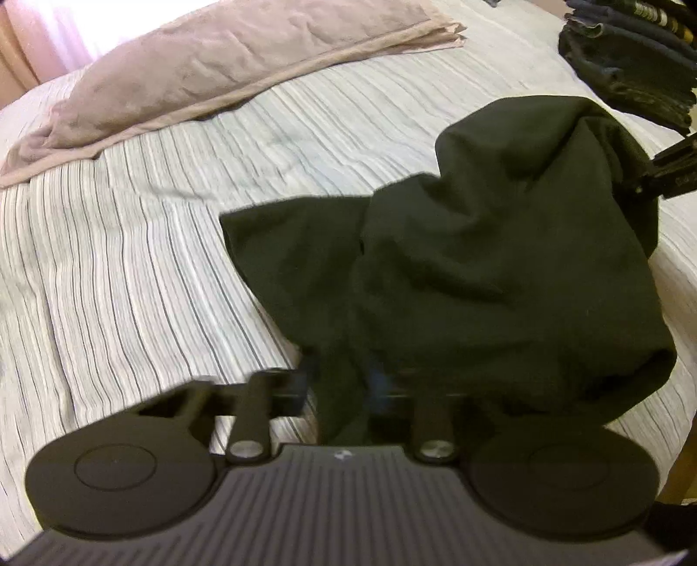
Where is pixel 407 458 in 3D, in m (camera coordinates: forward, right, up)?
(0.059, 0.012, -0.033)

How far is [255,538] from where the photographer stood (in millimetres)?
40

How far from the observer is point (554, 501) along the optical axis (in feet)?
0.140

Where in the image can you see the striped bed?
(131, 270)

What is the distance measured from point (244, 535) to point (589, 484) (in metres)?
0.065

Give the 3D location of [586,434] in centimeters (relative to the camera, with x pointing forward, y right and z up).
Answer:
(5.5, 5.4, -3.2)

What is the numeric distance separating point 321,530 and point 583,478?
52 millimetres

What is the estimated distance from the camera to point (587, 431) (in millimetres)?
55

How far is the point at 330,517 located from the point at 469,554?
2.4 cm

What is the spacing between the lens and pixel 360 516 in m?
0.046

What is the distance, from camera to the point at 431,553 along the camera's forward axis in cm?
3.7

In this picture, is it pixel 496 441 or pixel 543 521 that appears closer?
pixel 543 521

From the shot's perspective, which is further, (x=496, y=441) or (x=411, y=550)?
(x=496, y=441)

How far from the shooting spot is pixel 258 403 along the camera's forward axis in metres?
0.080

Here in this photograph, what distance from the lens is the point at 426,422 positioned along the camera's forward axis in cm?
7.1

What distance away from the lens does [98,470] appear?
0.147ft

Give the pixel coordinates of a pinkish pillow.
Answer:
[218,74]

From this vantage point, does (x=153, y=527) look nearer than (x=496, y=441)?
Yes

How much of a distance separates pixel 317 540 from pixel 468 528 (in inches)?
0.97
